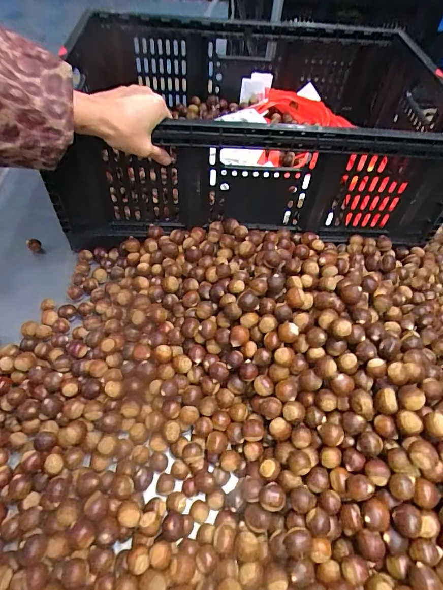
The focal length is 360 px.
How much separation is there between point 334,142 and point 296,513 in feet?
1.368

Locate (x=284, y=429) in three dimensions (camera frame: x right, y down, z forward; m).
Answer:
(0.066, 0.142, 0.374)

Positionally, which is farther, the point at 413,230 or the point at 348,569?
the point at 413,230

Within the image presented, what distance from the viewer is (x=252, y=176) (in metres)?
0.492

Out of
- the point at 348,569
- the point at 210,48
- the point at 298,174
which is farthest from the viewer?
the point at 210,48

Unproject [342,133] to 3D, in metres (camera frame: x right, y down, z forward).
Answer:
(0.150, -0.199, 0.439)

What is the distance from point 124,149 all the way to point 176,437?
1.083 ft

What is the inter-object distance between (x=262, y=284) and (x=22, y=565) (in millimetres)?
370

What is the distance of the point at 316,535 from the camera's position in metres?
0.322

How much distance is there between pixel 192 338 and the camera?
450mm

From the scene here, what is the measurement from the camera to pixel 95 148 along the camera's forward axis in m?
0.417

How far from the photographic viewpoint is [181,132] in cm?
41.6

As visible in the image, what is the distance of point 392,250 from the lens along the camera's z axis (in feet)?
1.843

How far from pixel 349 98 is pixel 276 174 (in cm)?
38.6

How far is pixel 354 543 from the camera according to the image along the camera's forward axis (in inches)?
12.76

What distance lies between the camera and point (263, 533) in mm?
344

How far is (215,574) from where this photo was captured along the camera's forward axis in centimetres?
32.7

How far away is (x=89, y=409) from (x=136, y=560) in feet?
0.506

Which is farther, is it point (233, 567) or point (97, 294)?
point (97, 294)

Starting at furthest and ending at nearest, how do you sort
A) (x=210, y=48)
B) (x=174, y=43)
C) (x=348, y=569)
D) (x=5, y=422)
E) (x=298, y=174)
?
(x=210, y=48) → (x=174, y=43) → (x=298, y=174) → (x=5, y=422) → (x=348, y=569)

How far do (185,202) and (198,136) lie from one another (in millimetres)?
129

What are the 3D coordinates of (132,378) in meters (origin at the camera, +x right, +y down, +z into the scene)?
(-0.107, 0.100, 0.427)

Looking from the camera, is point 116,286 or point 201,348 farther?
point 116,286
